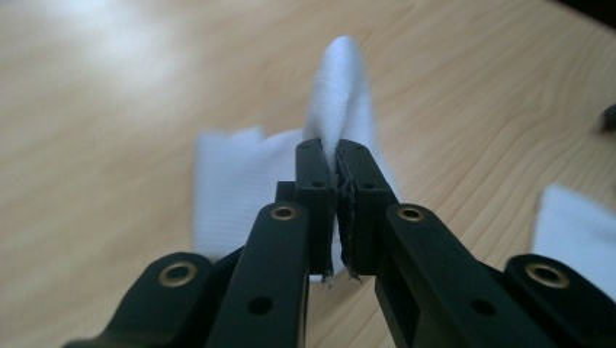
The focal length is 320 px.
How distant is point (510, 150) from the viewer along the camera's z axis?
23.7 cm

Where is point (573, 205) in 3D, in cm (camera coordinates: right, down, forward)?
(18.3, 2.1, 21.6)

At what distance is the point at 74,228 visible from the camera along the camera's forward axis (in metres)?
0.173

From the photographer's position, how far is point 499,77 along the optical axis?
0.280m

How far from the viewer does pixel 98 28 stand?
0.259 metres

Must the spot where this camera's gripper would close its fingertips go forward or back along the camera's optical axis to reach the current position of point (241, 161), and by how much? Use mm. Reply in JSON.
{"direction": "forward", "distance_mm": 94}

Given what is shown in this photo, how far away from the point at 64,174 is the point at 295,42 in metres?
0.198

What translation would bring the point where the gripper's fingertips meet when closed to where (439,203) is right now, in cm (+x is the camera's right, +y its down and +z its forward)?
(7.6, 1.7, 9.4)

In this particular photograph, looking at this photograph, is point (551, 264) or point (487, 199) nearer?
point (551, 264)

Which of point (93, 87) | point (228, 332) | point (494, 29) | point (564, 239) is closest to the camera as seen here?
point (228, 332)

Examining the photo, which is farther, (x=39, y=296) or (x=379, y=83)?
(x=379, y=83)

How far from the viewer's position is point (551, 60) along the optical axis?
30.2 cm

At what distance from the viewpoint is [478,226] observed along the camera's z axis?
0.200 metres

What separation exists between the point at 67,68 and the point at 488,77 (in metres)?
0.343

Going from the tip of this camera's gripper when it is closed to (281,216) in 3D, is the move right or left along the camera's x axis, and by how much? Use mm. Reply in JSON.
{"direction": "left", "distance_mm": 17}

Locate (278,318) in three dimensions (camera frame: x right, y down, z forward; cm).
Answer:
(-0.5, 2.3, 5.1)

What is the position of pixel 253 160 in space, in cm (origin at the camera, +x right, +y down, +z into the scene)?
(-3.6, -0.9, 20.6)

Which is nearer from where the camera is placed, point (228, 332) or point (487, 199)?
point (228, 332)

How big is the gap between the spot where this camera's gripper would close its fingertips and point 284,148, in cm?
10.6

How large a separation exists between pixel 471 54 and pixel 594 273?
202 millimetres

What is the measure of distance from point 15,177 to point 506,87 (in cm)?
36.6

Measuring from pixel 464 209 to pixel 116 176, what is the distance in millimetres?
221

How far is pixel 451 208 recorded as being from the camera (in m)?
0.205

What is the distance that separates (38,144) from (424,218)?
0.235m

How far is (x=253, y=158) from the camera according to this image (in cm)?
20.7

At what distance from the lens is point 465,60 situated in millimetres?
288

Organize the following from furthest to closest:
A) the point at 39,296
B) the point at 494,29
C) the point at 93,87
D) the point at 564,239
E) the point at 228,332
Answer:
the point at 494,29 → the point at 93,87 → the point at 564,239 → the point at 39,296 → the point at 228,332
